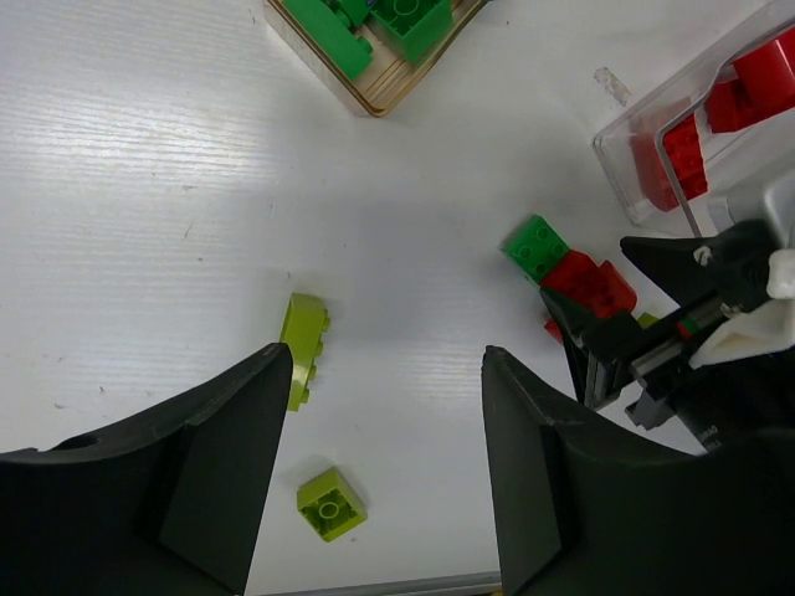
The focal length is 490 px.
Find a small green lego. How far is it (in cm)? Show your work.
Pixel: (329, 503)
Opposite edges: (311, 481), (348, 530)
Size in pixels = sqrt((348 - 311)^2 + (530 - 481)^2) = 61 px
Actual size: about 4.3 cm
Distance from the camera = focal length * actual size / size in pixels = 490 * 4.3 / 61 = 34.5 cm
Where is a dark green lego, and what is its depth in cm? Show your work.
Pixel: (537, 248)
Opposite edges: (517, 229), (555, 265)
Size in pixels = sqrt((555 - 517)^2 + (265 - 229)^2) = 52 px
Actual size: about 3.4 cm
Distance from the camera = focal length * actual size / size in pixels = 490 * 3.4 / 52 = 32.0 cm
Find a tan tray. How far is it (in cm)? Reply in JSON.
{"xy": [390, 77], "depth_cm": 27.8}
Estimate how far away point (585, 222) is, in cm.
33.3
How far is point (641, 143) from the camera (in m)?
0.312
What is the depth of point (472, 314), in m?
0.334
